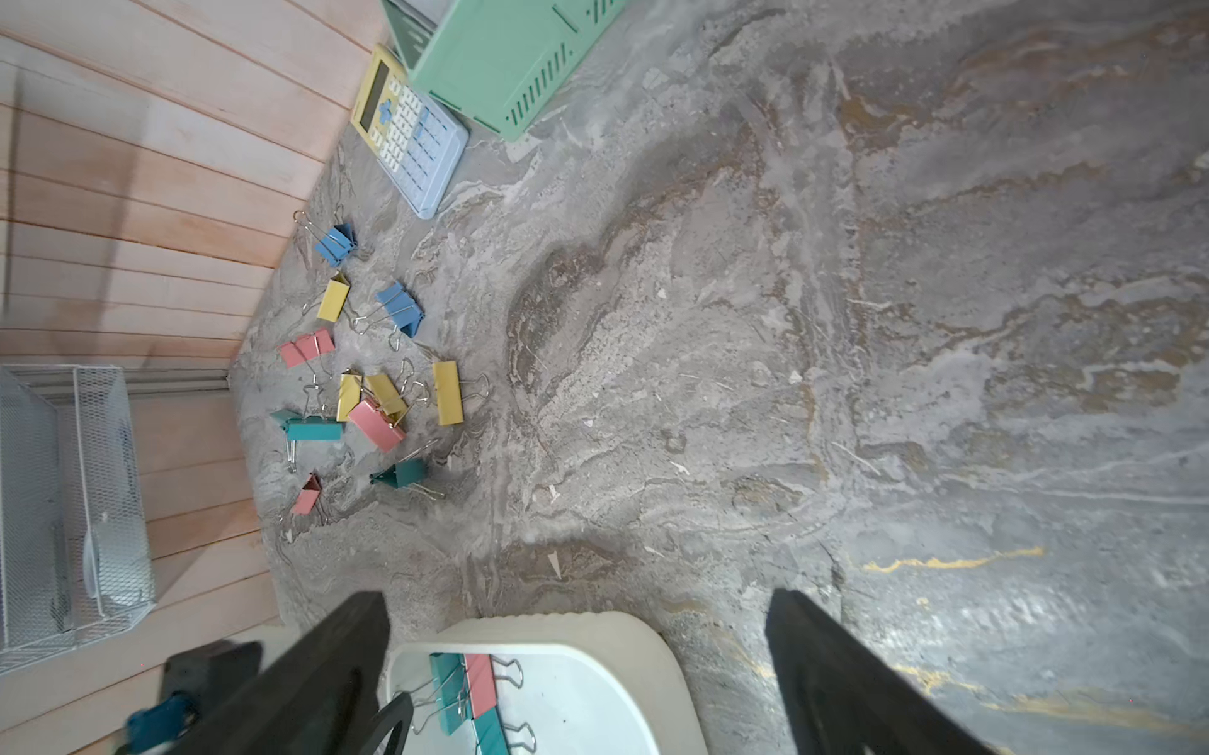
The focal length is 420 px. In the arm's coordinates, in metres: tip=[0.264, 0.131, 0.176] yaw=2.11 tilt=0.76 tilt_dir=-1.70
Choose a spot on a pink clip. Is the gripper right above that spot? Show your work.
Pink clip: at (367, 418)
Going straight down, the gripper lands at: (768, 467)
Gap right in the picture ≈ -0.357 m
Gap up in the picture ≈ 0.001 m
Picture right, in the arm's axes = (cos(yaw), sin(yaw)) = (cos(2.11), sin(2.11)) = (-0.513, 0.858)
Picture up, in the arm's axes = (-sin(yaw), cos(yaw)) = (-0.858, -0.513)
Move = gap right × picture right + gap up × picture up = -0.357 × (-0.513, 0.858) + 0.001 × (-0.858, -0.513) = (0.182, -0.307) m
Target = tip + move = (0.264, 0.131) + (0.182, -0.307) = (0.446, -0.176) m
Distance to move = √(0.182² + (-0.307)²) = 0.357 m
Lined up (within 0.02 m)? 0.357 ≥ 0.02, so no
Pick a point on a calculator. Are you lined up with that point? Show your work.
Calculator: at (405, 124)
Going straight down, the gripper lands at: (768, 467)
Gap right in the picture ≈ -0.303 m
Gap up in the picture ≈ 0.251 m
Picture right, in the arm's axes = (cos(yaw), sin(yaw)) = (cos(2.11), sin(2.11)) = (-0.513, 0.858)
Picture up, in the arm's axes = (-sin(yaw), cos(yaw)) = (-0.858, -0.513)
Move = gap right × picture right + gap up × picture up = -0.303 × (-0.513, 0.858) + 0.251 × (-0.858, -0.513) = (-0.060, -0.389) m
Target = tip + move = (0.264, 0.131) + (-0.060, -0.389) = (0.204, -0.258) m
Distance to move = √((-0.060)² + (-0.389)²) = 0.394 m
Lined up (within 0.02 m)? 0.394 ≥ 0.02, so no
